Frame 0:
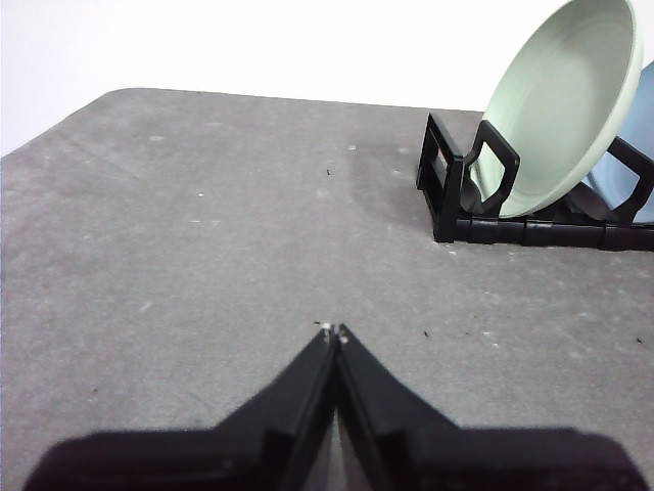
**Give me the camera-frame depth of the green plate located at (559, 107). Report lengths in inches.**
16.5

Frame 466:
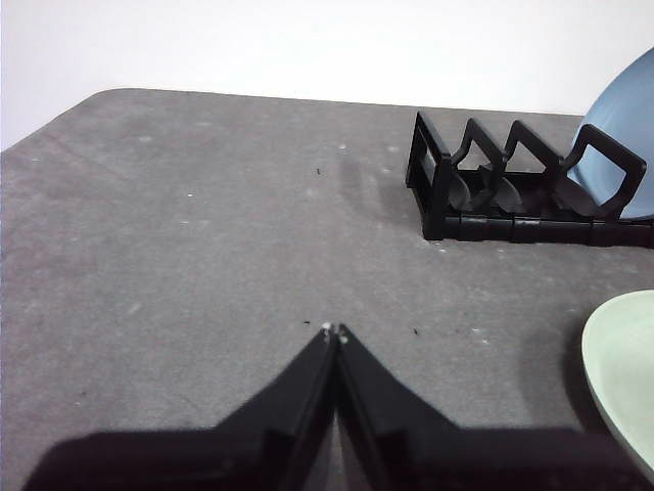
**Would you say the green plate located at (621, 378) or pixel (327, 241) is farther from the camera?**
pixel (327, 241)

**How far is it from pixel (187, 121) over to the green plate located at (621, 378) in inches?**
22.0

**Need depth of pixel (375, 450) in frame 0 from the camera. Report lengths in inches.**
2.9

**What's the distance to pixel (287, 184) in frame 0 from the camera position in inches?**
18.9

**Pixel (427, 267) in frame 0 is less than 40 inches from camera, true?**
Yes

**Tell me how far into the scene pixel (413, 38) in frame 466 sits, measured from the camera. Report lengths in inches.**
27.7

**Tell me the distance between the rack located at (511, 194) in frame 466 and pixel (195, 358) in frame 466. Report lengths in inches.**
12.6

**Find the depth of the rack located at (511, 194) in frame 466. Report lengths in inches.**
17.3

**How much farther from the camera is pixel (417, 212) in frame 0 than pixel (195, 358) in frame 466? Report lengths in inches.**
6.8

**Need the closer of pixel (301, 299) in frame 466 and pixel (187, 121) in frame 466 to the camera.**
pixel (301, 299) in frame 466

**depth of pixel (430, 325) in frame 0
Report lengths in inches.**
12.4

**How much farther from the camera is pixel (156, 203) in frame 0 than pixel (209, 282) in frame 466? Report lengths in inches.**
3.6

